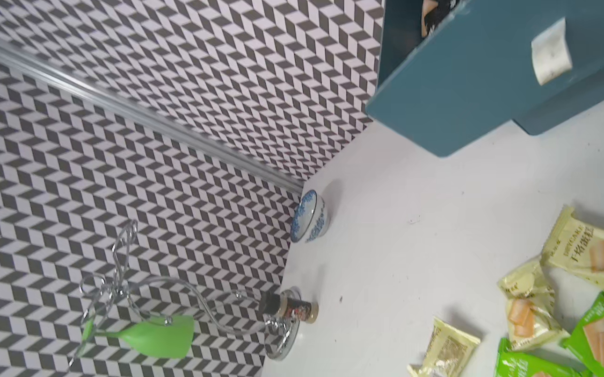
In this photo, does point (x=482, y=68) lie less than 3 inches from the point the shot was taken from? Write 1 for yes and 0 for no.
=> 0
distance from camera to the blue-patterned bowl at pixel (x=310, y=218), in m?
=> Maybe 0.694 meters.
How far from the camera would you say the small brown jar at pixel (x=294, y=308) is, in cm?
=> Estimated at 57.0 centimeters.
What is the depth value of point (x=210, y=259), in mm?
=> Depth: 821 millimeters.
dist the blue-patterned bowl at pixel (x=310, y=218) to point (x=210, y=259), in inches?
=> 11.4 inches or so.
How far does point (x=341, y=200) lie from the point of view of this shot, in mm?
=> Roughly 633 millimeters from the viewpoint.
